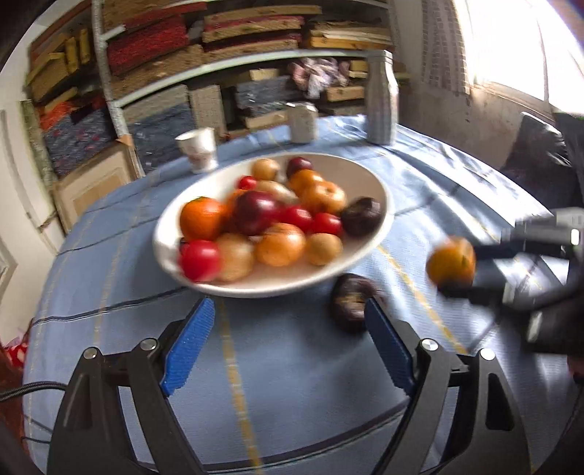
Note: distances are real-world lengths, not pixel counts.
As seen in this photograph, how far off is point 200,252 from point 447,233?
0.25 m

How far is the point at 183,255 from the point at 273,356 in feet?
0.31

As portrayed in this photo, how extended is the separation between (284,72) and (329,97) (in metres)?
0.37

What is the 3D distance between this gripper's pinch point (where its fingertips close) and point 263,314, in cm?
5.2

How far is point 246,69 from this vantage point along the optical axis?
3.453 feet

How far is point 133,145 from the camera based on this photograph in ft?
3.10

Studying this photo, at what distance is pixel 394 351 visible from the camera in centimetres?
7.5

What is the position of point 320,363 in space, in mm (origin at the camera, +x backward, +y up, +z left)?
(-136, -84, -22)

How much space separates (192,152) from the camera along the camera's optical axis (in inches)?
15.28

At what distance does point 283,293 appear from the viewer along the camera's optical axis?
14.4cm

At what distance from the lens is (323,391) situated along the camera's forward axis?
0.12 meters

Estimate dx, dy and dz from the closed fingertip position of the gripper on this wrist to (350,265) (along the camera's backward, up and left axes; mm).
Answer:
(-19, 18, -43)

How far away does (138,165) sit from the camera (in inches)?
40.21

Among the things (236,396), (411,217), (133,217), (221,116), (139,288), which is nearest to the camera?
(236,396)

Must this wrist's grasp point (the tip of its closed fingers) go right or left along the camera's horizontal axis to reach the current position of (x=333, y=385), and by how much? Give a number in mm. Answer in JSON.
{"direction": "right", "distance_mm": 30}

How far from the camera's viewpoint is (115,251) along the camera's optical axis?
26.6 cm

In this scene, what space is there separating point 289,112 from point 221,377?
47.2 centimetres

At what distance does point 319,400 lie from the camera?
0.12 m

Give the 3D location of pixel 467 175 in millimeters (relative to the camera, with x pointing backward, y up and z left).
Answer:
(-290, 114, -315)

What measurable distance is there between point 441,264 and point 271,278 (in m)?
0.13

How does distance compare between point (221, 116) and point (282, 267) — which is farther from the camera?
point (221, 116)

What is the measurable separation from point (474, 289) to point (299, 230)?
0.15 metres

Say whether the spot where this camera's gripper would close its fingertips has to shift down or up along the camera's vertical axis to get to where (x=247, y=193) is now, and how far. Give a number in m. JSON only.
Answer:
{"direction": "up", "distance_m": 0.073}

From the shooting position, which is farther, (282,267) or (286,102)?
(286,102)

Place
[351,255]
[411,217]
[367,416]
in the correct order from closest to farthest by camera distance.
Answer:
1. [367,416]
2. [351,255]
3. [411,217]

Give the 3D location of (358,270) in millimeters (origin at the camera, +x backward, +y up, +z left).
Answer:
(-192, -26, -62)

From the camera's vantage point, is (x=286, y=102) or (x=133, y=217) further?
(x=286, y=102)
